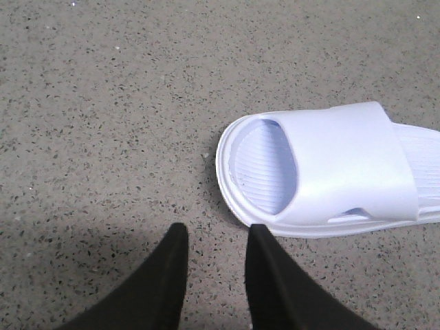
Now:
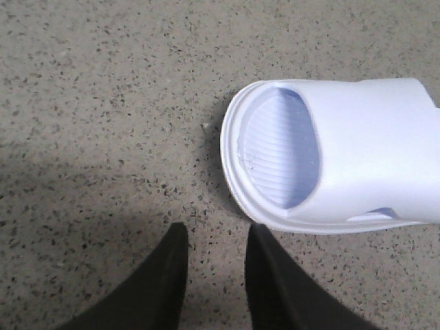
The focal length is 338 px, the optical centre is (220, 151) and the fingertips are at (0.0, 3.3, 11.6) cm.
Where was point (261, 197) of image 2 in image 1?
[252, 207]
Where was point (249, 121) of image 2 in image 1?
[239, 147]
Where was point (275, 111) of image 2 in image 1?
[261, 138]
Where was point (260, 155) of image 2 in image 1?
[249, 174]
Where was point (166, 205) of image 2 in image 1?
[176, 220]
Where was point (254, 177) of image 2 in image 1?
[245, 191]
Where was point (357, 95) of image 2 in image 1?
[325, 118]
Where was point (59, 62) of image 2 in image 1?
[86, 115]
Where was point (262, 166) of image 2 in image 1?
[252, 182]
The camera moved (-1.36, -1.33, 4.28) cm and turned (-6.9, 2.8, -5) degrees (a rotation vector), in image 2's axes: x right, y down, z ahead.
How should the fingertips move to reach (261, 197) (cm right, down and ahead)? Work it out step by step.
In image 1: (252, 207)
Lens distortion: small
With the camera's turn undone = (252, 207) rotated by (6.9, -2.8, 5) degrees = (232, 168)
Shift in x = 232 - 261 = -29 px
Pixels from centre = 232 - 220 = 12 px
Depth = (focal length * move right - pixels from centre * move ahead) / shift = (338 * (-1.36) - 12 * 4.28) / (-29) = (-459.68 - 51.36) / (-29) = -511.04 / (-29) = 17.6 cm
Right of the camera = (x - centre x) * depth / focal length = (261 - 220) * 17.6 / 338 = 2.1 cm
Down from the camera = (y - centre y) * depth / focal length = (197 - 151) * 17.6 / 338 = 2.4 cm
From the fingertips = (right, down, depth) - fingertips = (2.1, 2.4, 17.6) - (0.0, 3.3, 11.6) = (2.1, -0.9, 6.0) cm
Between the fingers? no
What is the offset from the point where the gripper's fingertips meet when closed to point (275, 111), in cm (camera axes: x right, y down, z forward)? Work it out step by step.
In image 1: (261, 138)
Lens distortion: small
With the camera's turn undone = (261, 138) rotated by (6.9, -2.8, 5) degrees = (247, 100)
Shift in x = 247 - 275 = -28 px
Pixels from centre = 247 - 220 = 27 px
Depth = (focal length * move right - pixels from centre * move ahead) / shift = (338 * (-1.36) - 27 * 4.28) / (-28) = (-459.68 - 115.56) / (-28) = -575.24 / (-28) = 20.5 cm
Right of the camera = (x - centre x) * depth / focal length = (275 - 220) * 20.5 / 338 = 3.3 cm
Down from the camera = (y - centre y) * depth / focal length = (111 - 151) * 20.5 / 338 = -2.4 cm
From the fingertips = (right, down, depth) - fingertips = (3.3, -2.4, 20.5) - (0.0, 3.3, 11.6) = (3.3, -5.7, 8.9) cm
Between the fingers? no
